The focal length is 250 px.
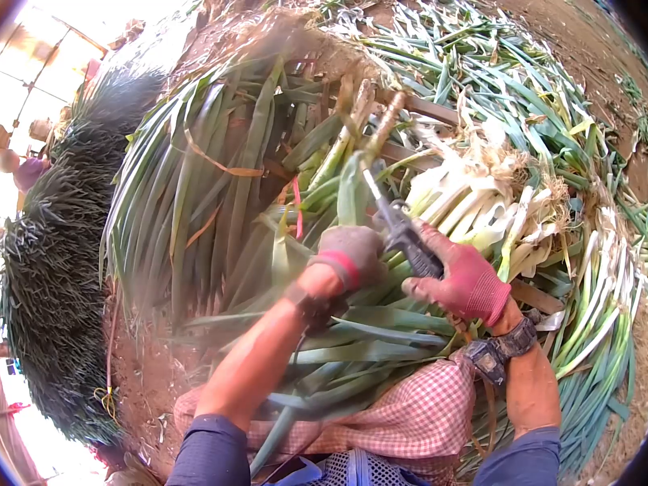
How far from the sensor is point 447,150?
0.428 m

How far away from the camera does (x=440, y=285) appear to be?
250 millimetres

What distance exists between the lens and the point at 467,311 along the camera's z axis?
23.0cm

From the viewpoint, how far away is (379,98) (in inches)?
19.89

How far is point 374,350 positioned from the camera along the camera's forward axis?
0.304 m

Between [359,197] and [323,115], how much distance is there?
0.218 m

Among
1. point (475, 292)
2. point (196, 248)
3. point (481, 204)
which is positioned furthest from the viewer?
point (196, 248)

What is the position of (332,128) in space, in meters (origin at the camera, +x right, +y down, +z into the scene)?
(0.017, -0.239, 0.478)

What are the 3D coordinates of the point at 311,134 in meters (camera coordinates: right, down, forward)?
(-0.025, -0.224, 0.479)

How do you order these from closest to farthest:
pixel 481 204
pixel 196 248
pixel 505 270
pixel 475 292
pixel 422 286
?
pixel 475 292 → pixel 422 286 → pixel 505 270 → pixel 481 204 → pixel 196 248

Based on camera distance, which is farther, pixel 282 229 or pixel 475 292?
pixel 282 229

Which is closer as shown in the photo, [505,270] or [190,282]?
[505,270]

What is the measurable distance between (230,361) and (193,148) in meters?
0.364

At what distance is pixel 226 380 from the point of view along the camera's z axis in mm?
232

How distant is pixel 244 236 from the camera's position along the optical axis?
1.511 ft

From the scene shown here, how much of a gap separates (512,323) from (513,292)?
0.274 metres

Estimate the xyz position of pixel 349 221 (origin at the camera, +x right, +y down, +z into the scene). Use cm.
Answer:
(4.1, -3.5, 40.7)

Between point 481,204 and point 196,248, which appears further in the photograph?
point 196,248

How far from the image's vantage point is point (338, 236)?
332 mm

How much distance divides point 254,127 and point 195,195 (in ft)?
0.562

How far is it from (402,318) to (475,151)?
37.3 cm

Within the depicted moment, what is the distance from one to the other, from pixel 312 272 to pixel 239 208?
0.771 feet

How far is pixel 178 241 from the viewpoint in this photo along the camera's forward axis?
0.408 m
